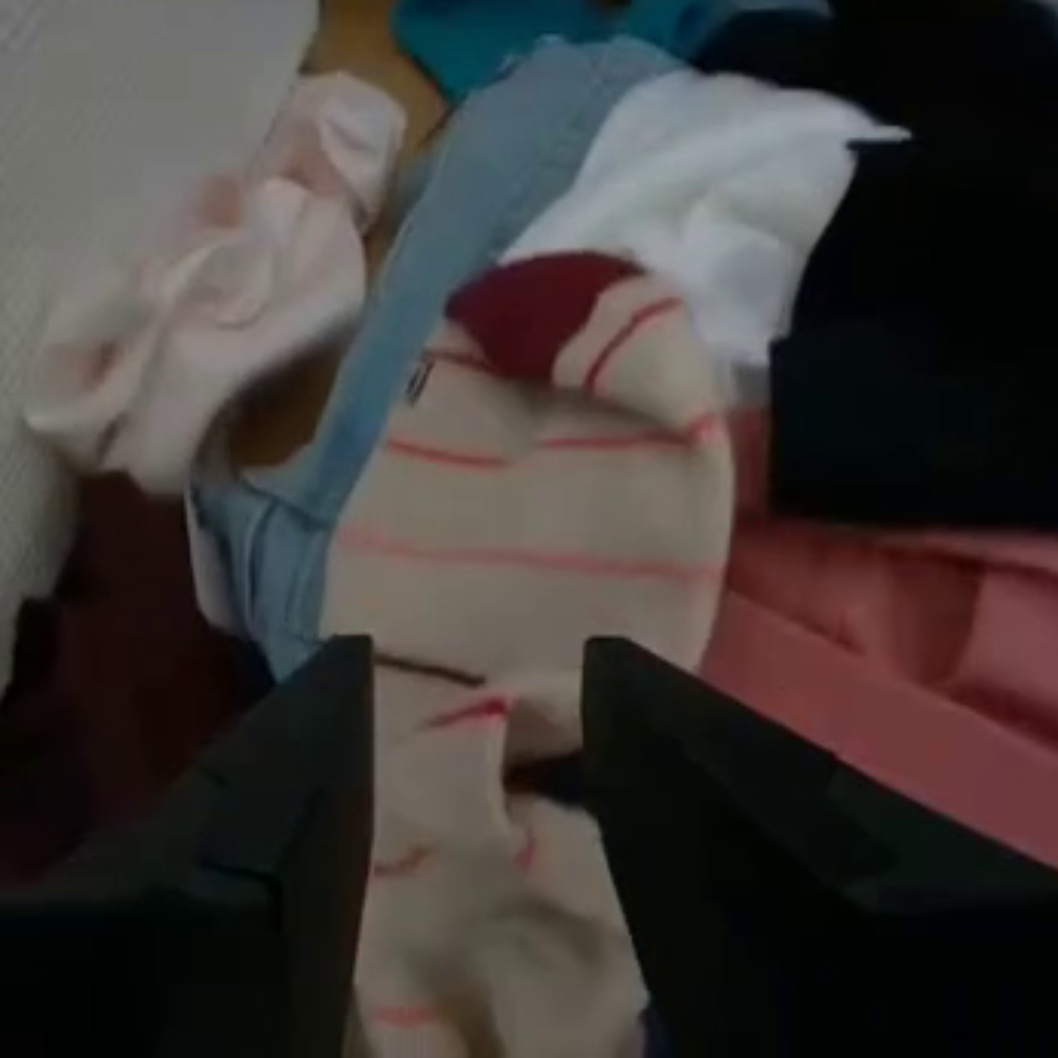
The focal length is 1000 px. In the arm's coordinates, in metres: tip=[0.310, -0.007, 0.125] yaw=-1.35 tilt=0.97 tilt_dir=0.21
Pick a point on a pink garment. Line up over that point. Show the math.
Pink garment: at (1044, 679)
Where the gripper would land: (464, 790)
Error right in the picture ≈ 0.072 m
Error up in the picture ≈ 0.007 m
Picture right, in the arm's axes = (cos(yaw), sin(yaw)) = (cos(-1.35), sin(-1.35)) = (0.219, -0.976)
Picture up, in the arm's axes = (-sin(yaw), cos(yaw)) = (0.976, 0.219)
Move = error right × picture right + error up × picture up = 0.072 × (0.219, -0.976) + 0.007 × (0.976, 0.219) = (0.023, -0.069) m
Target = tip + move = (0.310, -0.007) + (0.023, -0.069) = (0.333, -0.076) m
Distance to move = √(0.023² + (-0.069)²) = 0.073 m
Lined up before the move (within 0.02 m)? 0.073 ≥ 0.02, so no
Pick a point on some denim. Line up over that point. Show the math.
Denim: at (525, 124)
Where the gripper would land: (464, 790)
Error right in the picture ≈ 0.023 m
Error up in the picture ≈ 0.177 m
Picture right, in the arm's axes = (cos(yaw), sin(yaw)) = (cos(-1.35), sin(-1.35)) = (0.219, -0.976)
Picture up, in the arm's axes = (-sin(yaw), cos(yaw)) = (0.976, 0.219)
Move = error right × picture right + error up × picture up = 0.023 × (0.219, -0.976) + 0.177 × (0.976, 0.219) = (0.178, 0.016) m
Target = tip + move = (0.310, -0.007) + (0.178, 0.016) = (0.488, 0.009) m
Distance to move = √(0.178² + 0.016²) = 0.179 m
Lined up before the move (within 0.02 m)? 0.179 ≥ 0.02, so no
